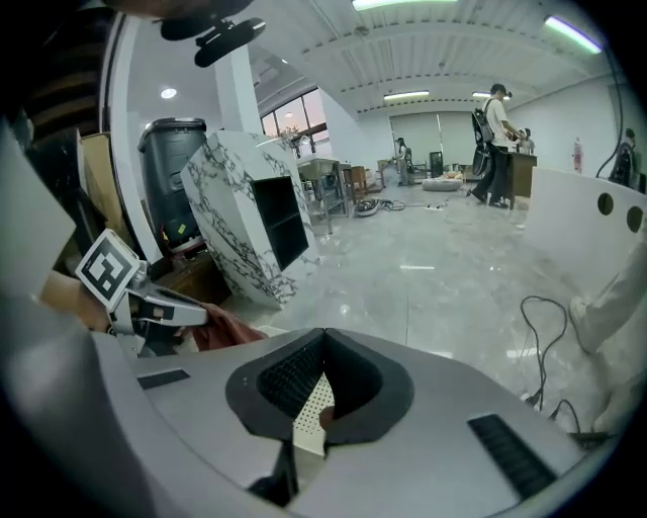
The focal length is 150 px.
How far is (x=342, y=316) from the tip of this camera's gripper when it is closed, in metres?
0.547

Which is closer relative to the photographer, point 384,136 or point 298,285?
point 298,285

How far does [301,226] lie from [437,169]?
18.917 feet

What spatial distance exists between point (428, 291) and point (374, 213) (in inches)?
59.98

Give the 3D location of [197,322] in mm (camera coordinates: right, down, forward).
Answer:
(-176, 97, 164)

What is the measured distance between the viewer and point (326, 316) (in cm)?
62.2

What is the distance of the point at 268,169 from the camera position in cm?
61.4

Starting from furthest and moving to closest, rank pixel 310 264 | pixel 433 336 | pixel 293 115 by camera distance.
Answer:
pixel 293 115
pixel 310 264
pixel 433 336

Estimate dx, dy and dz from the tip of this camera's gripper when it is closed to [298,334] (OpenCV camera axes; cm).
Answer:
(-1.1, 0.3, -1.1)

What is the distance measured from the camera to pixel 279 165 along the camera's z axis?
0.676 metres

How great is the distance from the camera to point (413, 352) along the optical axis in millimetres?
67

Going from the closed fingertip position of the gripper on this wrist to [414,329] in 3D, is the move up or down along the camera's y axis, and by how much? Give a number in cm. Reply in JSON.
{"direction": "down", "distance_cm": 22.6}

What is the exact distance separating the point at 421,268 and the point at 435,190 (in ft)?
11.069

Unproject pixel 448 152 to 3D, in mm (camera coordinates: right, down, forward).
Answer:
(4285, -3459, 3916)

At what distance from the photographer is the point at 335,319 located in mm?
597

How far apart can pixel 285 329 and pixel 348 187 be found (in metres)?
2.723

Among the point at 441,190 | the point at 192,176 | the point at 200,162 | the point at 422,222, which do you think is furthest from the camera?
the point at 441,190

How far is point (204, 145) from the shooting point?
42.5 centimetres

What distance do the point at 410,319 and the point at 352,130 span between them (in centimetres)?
643.9

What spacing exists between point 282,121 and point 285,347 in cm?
830.2

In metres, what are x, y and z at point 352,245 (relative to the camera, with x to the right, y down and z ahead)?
(0.216, -0.050, 1.215)

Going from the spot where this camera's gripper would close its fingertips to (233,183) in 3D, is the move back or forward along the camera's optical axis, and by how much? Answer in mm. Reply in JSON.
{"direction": "forward", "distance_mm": 365}

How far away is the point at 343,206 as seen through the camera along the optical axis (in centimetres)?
214.6

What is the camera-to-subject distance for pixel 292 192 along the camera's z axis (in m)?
0.774

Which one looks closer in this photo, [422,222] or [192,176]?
[192,176]

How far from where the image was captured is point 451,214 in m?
1.422

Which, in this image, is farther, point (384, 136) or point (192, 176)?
point (384, 136)
